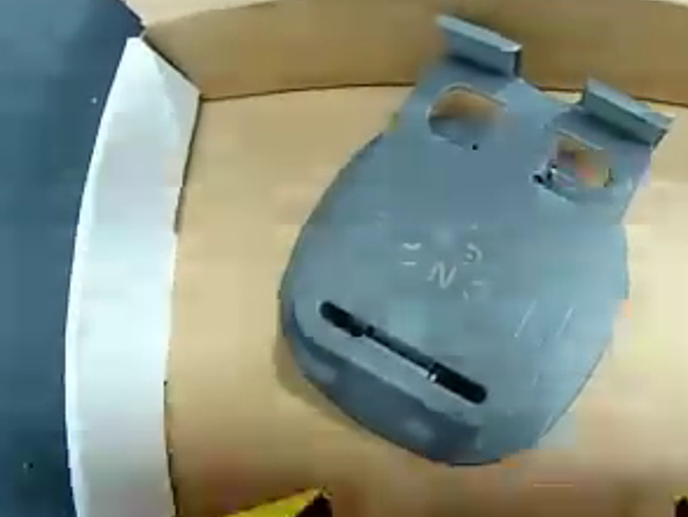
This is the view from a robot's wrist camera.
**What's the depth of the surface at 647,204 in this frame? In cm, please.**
around 10.9 centimeters

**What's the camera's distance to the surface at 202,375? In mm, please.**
around 142 millimeters

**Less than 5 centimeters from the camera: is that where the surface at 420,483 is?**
nope

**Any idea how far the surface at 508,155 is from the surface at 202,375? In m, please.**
around 0.104 meters

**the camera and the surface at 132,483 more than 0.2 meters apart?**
nope

